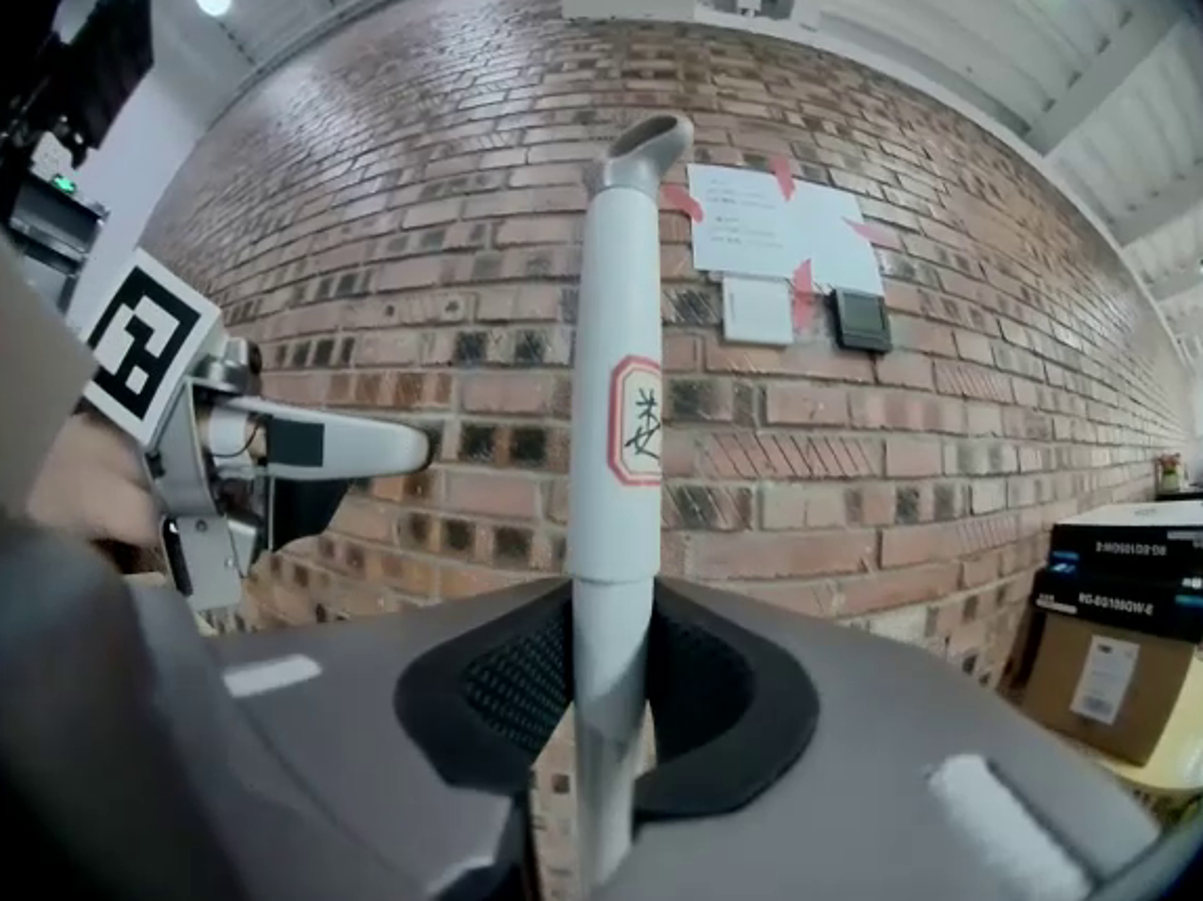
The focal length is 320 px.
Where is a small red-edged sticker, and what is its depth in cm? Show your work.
Position in the image: (636, 380)
Edge pixels: (635, 357), (635, 485)
Span in the image = 485 - 357 = 128 px
Physical span ≈ 3.6 cm
Distance = focal length × physical span / span in the image = 320 × 3.6 / 128 = 9.0 cm
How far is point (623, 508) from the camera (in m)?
0.085
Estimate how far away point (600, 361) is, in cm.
8.8
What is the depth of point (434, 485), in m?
0.359
